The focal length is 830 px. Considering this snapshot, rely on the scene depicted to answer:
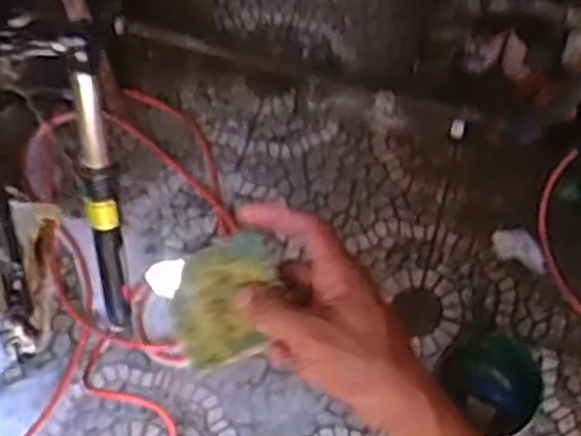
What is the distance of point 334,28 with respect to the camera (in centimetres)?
179.7

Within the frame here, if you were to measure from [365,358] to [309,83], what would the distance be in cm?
120.9

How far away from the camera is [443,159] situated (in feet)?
5.60

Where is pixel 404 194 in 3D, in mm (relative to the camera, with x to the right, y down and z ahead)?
(224, -47, 1613)

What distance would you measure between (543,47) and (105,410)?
1.04 meters

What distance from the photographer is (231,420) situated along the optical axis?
144.3 cm

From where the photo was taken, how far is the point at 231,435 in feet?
4.70

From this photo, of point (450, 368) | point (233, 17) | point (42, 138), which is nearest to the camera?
point (450, 368)

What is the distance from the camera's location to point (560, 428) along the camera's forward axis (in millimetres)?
1409

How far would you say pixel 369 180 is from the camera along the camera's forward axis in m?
1.63

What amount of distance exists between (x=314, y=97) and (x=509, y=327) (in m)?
0.59

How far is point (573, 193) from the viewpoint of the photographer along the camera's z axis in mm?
1591

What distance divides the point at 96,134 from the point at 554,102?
3.403 ft

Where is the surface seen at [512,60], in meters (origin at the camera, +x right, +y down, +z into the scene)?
(0.442, -0.313, 1.631)

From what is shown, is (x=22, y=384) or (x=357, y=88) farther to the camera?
(x=357, y=88)

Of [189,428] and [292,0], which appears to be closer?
[189,428]

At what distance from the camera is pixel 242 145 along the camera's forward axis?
5.534ft

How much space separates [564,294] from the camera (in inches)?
58.87

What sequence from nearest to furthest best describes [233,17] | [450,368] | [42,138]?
[450,368] → [42,138] → [233,17]

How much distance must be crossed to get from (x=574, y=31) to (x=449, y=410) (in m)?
1.20

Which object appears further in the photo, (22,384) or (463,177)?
(463,177)

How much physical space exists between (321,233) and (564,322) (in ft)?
3.55

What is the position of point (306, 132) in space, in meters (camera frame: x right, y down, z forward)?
(0.033, -0.174, 1.688)
